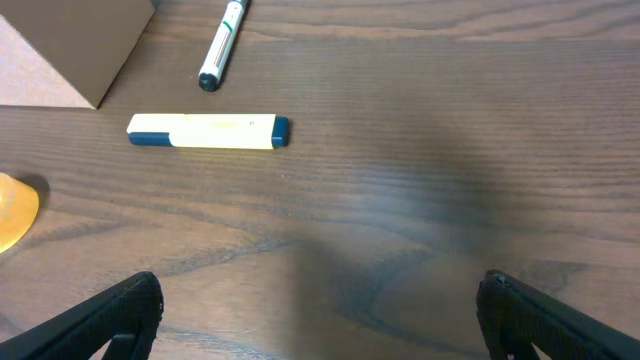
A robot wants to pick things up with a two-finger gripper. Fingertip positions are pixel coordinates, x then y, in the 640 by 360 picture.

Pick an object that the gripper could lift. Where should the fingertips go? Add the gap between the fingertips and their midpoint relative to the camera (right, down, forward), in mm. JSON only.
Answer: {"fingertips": [[201, 161], [217, 111]], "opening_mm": 45, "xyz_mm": [-78, -32, 236]}

